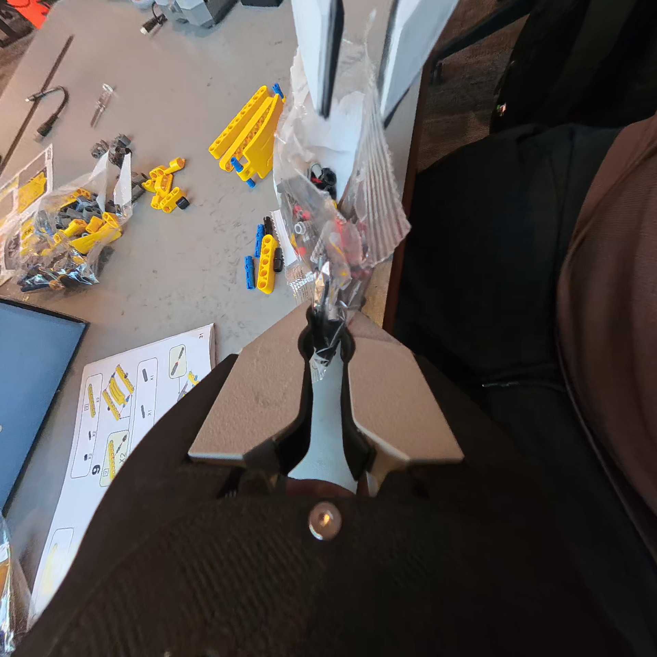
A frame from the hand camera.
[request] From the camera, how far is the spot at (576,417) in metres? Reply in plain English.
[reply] Roughly 0.185 m.
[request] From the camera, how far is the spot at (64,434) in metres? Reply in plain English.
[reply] Roughly 0.208 m.
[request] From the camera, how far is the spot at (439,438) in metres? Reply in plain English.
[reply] Roughly 0.068 m.
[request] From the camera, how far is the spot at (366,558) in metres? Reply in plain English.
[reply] Roughly 0.045 m.
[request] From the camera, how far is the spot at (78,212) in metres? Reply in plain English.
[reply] Roughly 0.262 m.
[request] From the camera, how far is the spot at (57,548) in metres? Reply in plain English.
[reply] Roughly 0.171 m.
